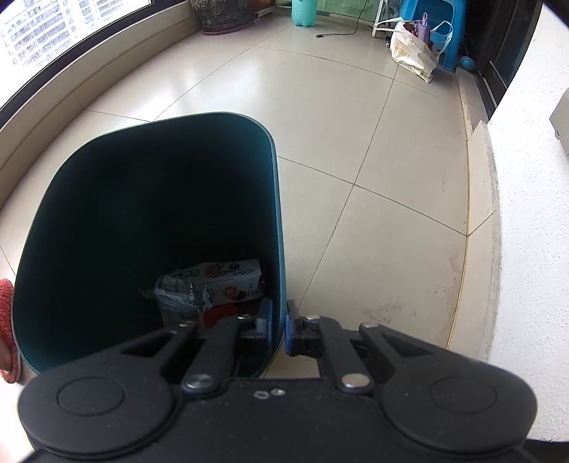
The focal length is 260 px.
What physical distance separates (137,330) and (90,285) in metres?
0.096

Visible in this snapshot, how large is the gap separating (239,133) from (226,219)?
0.119 meters

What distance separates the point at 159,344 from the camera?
0.240 ft

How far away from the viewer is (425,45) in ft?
2.280

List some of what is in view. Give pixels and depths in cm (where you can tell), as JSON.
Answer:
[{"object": "red fluffy slipper", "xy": [5, 313]}, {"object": "cookie box", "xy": [227, 281], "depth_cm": 35.9}, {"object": "raised ledge", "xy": [479, 177], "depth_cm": 48.5}, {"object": "bin", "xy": [142, 213], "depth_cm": 26.6}]

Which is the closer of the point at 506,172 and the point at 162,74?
the point at 506,172

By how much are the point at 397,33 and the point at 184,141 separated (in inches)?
41.43

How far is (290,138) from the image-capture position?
60.2cm

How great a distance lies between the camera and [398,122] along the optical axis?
645 millimetres

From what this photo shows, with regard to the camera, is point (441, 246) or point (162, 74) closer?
point (441, 246)

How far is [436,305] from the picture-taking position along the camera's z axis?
1.350 feet

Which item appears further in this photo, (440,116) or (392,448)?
(440,116)

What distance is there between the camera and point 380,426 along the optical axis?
4.0 cm

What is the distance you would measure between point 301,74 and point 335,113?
24.3cm

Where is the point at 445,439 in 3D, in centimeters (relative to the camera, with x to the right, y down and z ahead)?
(3.0, 3.6, 3.2)

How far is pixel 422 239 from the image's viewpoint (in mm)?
475

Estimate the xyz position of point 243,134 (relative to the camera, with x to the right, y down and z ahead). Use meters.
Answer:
(-0.030, -0.080, 0.186)

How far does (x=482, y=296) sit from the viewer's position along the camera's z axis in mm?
331
